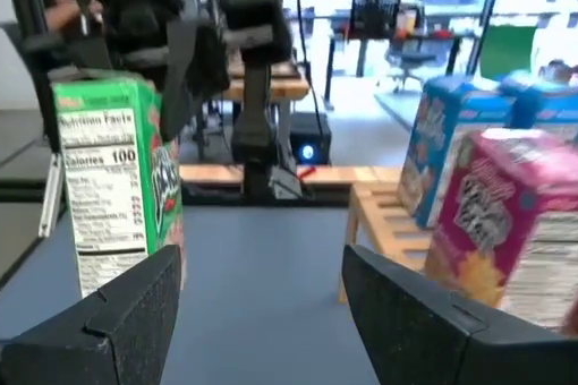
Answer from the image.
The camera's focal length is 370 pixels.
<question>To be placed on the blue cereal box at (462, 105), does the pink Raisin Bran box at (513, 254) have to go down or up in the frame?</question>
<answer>Up</answer>
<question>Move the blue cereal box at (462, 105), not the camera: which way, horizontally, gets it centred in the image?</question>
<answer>Left</answer>
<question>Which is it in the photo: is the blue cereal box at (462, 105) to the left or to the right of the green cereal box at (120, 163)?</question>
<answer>Right</answer>
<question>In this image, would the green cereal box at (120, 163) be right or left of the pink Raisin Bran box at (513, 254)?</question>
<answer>Left</answer>
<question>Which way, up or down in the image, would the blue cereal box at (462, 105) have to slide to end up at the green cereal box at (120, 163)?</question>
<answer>Down</answer>
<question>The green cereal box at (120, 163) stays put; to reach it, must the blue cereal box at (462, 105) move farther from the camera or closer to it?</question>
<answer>Closer</answer>
